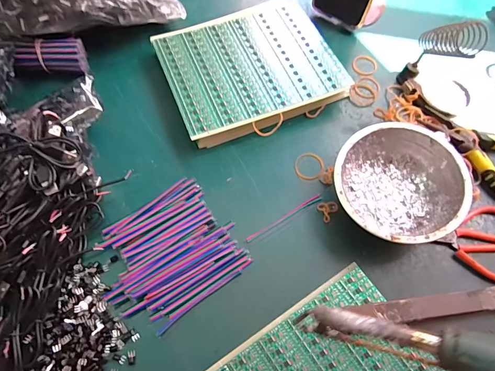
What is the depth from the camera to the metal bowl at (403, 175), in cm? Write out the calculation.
Edges: (333, 184), (473, 184)
True span across the line of sight ≈ 14.5 cm
Span in the image = 473 - 333 = 140 px
Focal length ≈ 330 px
Depth = focal length * true span / span in the image = 330 * 14.5 / 140 = 34.2 cm
